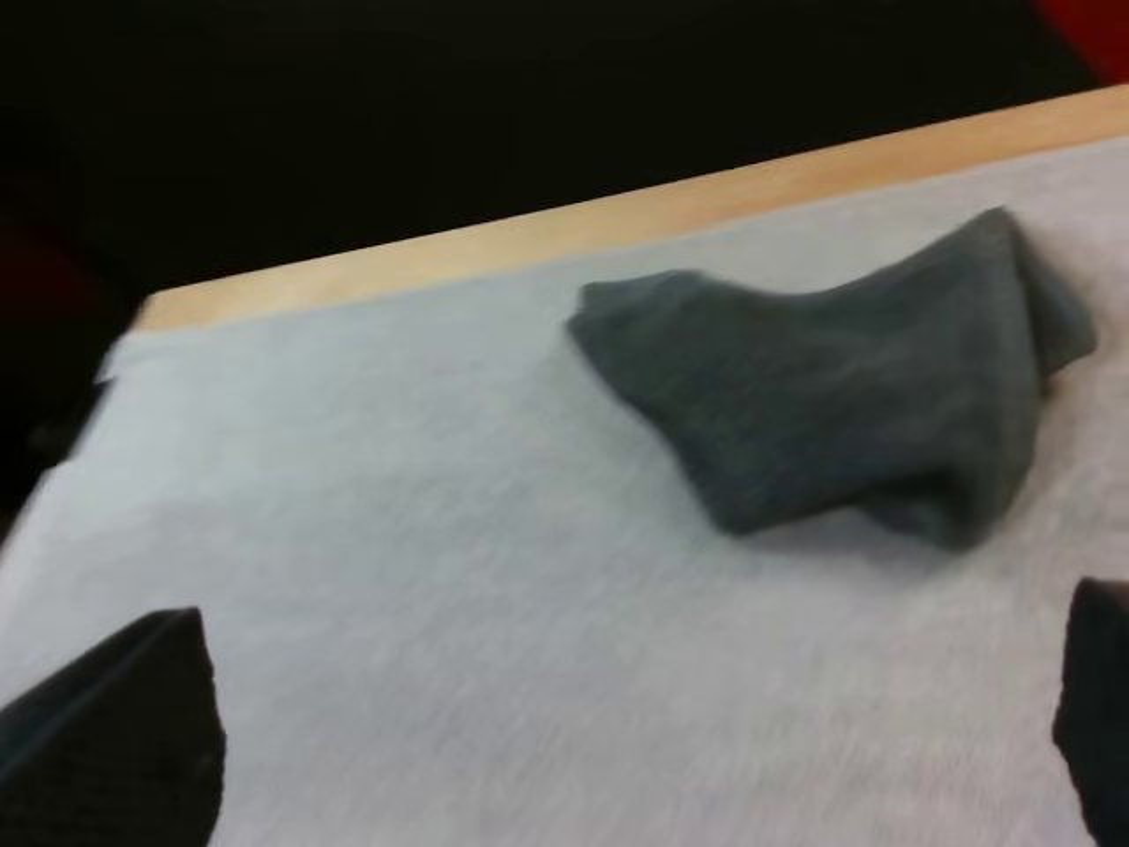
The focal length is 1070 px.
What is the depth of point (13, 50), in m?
0.934
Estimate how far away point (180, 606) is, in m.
0.612
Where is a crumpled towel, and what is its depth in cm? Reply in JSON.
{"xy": [845, 396], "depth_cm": 39.8}
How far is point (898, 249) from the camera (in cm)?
48.5
